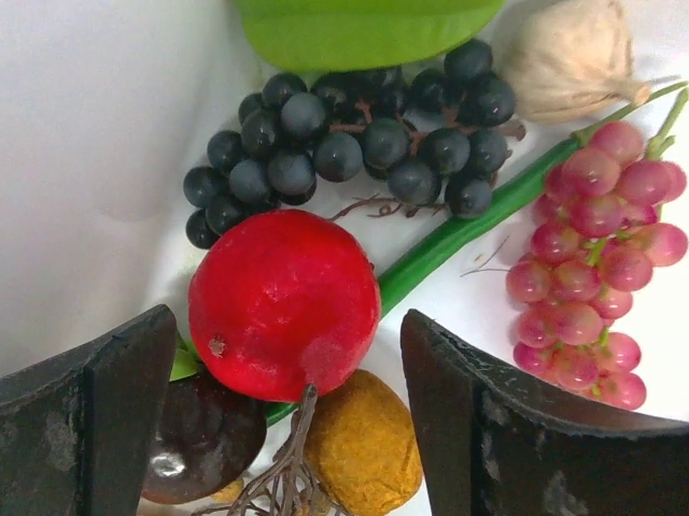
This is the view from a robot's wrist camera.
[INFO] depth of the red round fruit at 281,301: 15 cm
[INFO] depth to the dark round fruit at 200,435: 18 cm
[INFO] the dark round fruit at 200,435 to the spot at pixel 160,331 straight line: 7 cm
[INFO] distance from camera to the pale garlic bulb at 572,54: 18 cm
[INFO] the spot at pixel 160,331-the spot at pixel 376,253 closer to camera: the spot at pixel 160,331
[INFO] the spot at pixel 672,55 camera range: 21 cm
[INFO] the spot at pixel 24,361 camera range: 21 cm
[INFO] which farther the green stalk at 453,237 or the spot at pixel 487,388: the green stalk at 453,237
